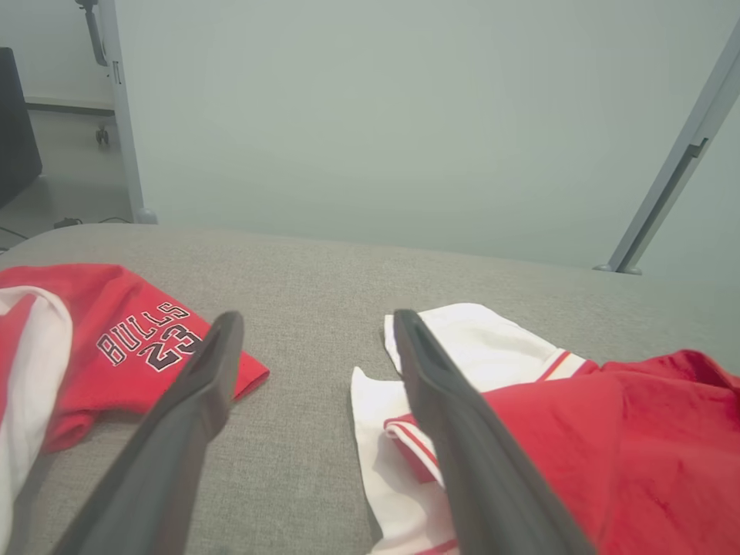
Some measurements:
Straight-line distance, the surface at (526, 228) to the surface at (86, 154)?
about 209.0cm
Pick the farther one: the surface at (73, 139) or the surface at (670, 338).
the surface at (73, 139)
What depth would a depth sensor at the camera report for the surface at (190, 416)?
about 6.5cm
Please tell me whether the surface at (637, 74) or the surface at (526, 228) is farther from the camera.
the surface at (526, 228)
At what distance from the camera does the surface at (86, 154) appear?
about 179.0cm
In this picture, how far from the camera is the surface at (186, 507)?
about 6.0cm
